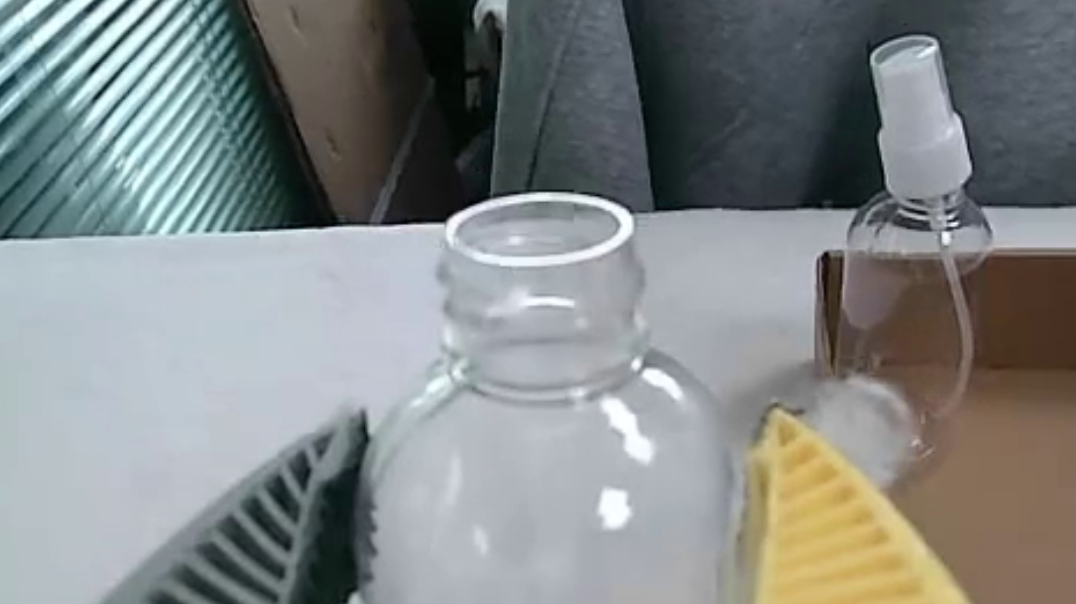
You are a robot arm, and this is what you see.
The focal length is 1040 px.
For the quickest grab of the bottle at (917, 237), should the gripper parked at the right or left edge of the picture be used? right
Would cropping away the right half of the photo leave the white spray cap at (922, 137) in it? no
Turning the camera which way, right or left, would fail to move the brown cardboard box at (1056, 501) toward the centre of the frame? left
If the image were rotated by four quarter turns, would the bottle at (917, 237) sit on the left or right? right
